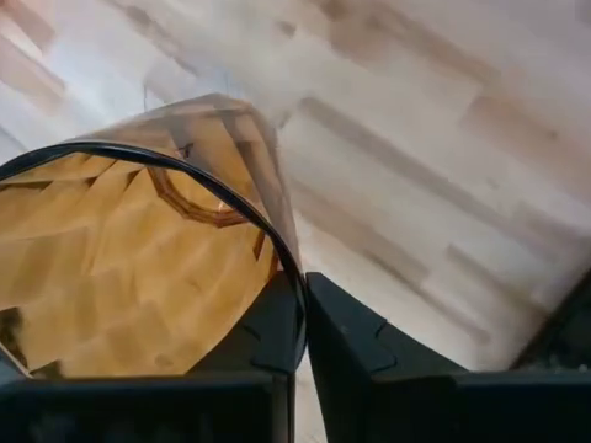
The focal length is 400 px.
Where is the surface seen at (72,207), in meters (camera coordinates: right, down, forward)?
(-0.070, -0.004, 0.121)

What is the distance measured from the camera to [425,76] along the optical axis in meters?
0.36

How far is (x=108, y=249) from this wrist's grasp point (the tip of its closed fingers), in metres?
0.07

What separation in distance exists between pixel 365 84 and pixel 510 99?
12.1 cm

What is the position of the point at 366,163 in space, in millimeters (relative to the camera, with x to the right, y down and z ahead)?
(63, -53, 368)

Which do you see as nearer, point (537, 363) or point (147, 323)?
point (147, 323)

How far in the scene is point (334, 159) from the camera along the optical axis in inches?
14.70

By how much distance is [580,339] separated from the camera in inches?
11.12

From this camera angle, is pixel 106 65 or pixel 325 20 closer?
pixel 325 20

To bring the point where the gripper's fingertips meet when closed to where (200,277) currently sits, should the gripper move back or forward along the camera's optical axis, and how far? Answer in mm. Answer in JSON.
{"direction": "forward", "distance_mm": 35}

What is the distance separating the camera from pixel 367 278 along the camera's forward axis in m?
0.37

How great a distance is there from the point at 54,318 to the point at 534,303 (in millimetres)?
352

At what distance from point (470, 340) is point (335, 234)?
14.5cm

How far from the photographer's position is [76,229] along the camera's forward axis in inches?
4.91

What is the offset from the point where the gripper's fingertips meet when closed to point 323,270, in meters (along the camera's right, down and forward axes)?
(0.021, 0.026, 0.264)

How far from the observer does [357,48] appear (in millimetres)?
371

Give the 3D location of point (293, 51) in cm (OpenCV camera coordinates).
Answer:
(-0.2, -16.2, 38.2)

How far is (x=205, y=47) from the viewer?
0.40 meters

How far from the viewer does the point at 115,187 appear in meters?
0.13

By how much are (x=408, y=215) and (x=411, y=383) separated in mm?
319

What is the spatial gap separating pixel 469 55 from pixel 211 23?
0.24 meters

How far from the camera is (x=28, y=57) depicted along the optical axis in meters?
0.44

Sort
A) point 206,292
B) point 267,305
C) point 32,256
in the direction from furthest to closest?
point 206,292 > point 32,256 > point 267,305

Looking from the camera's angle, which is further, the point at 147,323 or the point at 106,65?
the point at 106,65

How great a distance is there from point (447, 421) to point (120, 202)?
4.67 inches

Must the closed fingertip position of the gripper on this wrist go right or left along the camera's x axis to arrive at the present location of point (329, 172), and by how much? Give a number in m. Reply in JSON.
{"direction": "right", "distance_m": 0.027}

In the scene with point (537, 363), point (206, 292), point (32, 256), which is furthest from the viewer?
point (537, 363)
